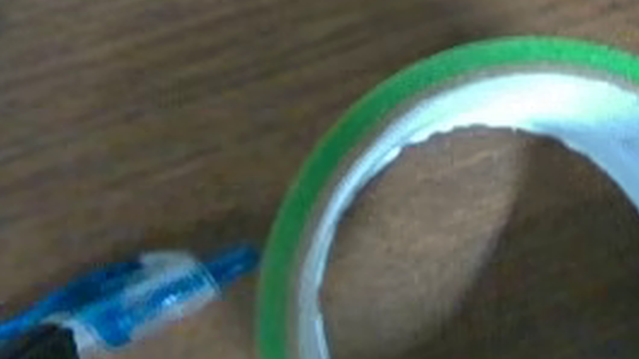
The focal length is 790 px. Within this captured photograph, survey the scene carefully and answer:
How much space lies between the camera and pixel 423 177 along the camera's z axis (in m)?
0.175

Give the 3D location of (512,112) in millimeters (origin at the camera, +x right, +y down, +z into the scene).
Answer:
(40, -14, 157)

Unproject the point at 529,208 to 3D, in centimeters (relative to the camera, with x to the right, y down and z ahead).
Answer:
(4.7, 0.7, 17.3)

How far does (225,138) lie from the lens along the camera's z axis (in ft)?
0.584

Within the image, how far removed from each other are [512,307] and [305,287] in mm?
65

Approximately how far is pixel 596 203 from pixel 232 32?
9.1 centimetres

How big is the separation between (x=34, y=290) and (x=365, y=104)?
0.292ft

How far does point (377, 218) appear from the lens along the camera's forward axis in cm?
17.5

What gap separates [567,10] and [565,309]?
69mm

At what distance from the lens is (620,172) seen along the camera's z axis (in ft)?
0.535

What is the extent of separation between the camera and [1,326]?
17.6 cm

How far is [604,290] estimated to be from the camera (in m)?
0.171

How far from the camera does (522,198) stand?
17.3 cm

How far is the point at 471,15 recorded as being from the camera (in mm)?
177

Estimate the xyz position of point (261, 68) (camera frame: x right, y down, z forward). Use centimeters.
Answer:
(-1.2, -2.5, 17.9)

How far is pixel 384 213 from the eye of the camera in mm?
175
